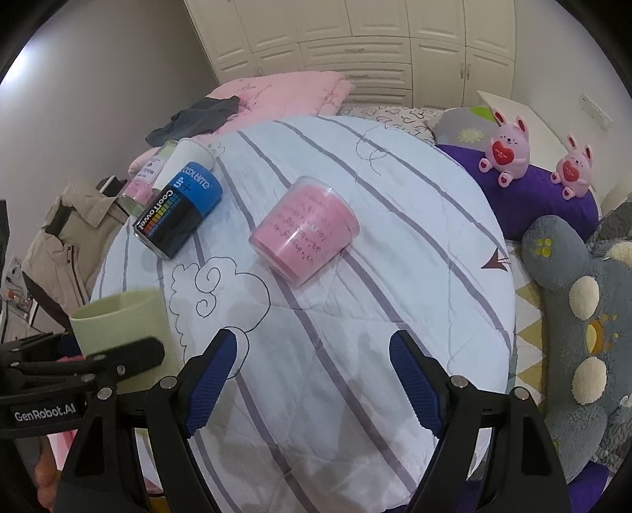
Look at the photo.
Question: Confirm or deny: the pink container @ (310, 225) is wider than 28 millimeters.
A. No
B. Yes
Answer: B. Yes

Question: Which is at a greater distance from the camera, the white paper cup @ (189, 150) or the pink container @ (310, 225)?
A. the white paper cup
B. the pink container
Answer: A. the white paper cup

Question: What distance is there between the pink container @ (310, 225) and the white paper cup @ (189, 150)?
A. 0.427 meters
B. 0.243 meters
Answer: B. 0.243 meters

